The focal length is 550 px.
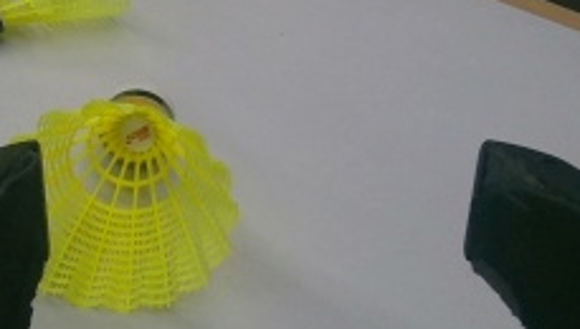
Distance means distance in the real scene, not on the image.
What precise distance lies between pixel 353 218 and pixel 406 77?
11.3 cm

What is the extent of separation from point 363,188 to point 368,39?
0.406ft

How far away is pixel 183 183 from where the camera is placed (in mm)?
172

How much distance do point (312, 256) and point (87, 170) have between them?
0.263 feet

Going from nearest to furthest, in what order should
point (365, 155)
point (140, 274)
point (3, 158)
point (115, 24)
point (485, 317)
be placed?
point (3, 158) < point (140, 274) < point (485, 317) < point (365, 155) < point (115, 24)

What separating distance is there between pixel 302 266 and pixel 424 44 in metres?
0.19

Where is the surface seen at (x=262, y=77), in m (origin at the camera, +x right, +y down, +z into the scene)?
(-0.014, -0.041, 0.260)

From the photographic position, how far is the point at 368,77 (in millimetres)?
284

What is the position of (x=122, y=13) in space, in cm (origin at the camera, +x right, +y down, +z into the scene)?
(-8.6, -7.8, 27.2)

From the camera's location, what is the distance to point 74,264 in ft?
0.51

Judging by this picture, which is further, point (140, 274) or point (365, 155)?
point (365, 155)

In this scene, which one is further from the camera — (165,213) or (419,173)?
(419,173)

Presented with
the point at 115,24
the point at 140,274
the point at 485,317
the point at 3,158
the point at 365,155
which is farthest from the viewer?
the point at 115,24

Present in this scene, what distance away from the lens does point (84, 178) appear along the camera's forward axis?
0.17m

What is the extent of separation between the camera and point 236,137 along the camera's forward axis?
223 millimetres

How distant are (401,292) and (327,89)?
0.362 feet

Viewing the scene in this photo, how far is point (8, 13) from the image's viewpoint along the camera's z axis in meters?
0.22

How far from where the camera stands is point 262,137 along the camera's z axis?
227mm

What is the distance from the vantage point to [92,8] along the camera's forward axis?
0.789ft

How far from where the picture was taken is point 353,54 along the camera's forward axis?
0.30 m

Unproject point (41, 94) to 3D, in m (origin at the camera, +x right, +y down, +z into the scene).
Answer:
(-0.101, -0.028, 0.212)

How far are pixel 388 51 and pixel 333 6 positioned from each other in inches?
2.03
